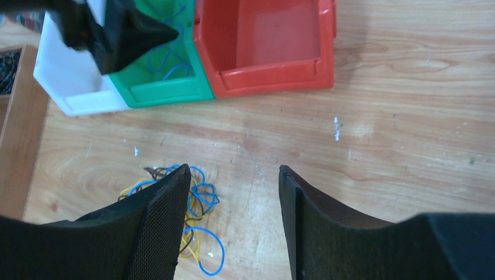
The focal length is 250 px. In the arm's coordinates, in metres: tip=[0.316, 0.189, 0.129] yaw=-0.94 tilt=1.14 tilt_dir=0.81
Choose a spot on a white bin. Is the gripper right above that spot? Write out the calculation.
White bin: at (75, 87)
Spot straight below the gripper: (282, 182)
Offset right in the picture ≈ -0.290 m
Offset up in the picture ≈ 0.140 m
Picture right, in the arm's axes = (cos(yaw), sin(yaw)) = (cos(-0.94), sin(-0.94)) = (0.590, -0.808)
Picture up, in the arm's axes = (-sin(yaw), cos(yaw)) = (0.808, 0.590)
Move = offset right · picture right + offset up · picture up = -0.290 · (0.590, -0.808) + 0.140 · (0.808, 0.590) = (-0.058, 0.317) m
Goal = tip + move = (0.316, 0.189) + (-0.058, 0.317) = (0.258, 0.506) m
Distance to move = √((-0.058)² + 0.317²) = 0.322 m
Lined up (within 0.02 m)? 0.322 ≥ 0.02, so no
